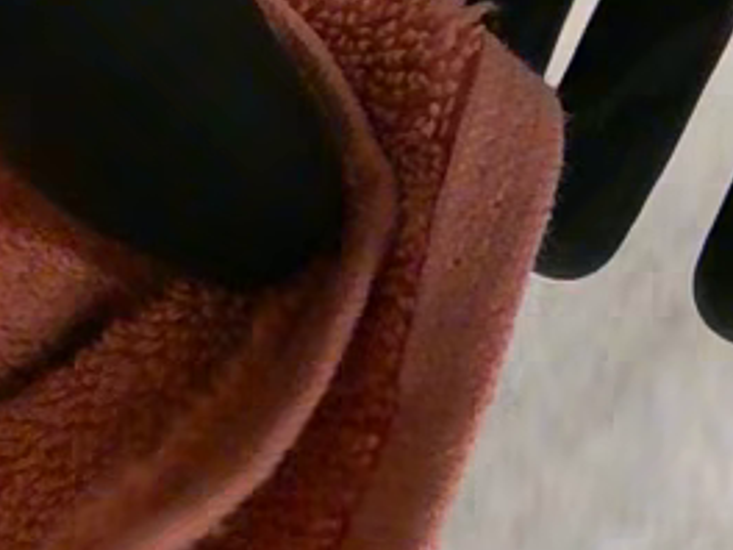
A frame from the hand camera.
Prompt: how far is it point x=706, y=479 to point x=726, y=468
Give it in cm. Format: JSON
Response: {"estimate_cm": 1.2}

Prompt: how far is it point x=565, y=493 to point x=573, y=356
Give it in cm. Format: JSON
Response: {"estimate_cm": 8.1}

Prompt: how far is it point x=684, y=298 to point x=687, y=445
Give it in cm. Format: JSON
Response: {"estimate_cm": 8.6}

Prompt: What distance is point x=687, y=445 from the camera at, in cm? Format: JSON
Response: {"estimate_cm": 60.7}

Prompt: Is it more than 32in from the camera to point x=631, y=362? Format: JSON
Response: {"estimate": false}

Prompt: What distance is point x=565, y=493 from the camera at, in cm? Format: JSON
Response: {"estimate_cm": 62.8}

